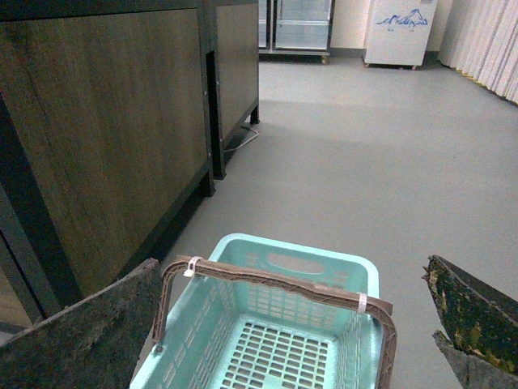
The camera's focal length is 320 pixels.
Q: 40 cm forward along the gripper axis — would that still leave it short of the handle seen at 378,308?
A: No.
Q: How far must the arm move sideways so the gripper is aligned with the handle seen at 378,308? Answer in a sentence.
A: The lateral move that lines the hand up with the handle seen at 378,308 is 12.1 cm right.
Q: According to the camera on the gripper, do we move up or down to point at the handle seen at 378,308? Answer in a sentence.
A: To face the handle seen at 378,308 head-on, the arm should shift in its camera frame down.
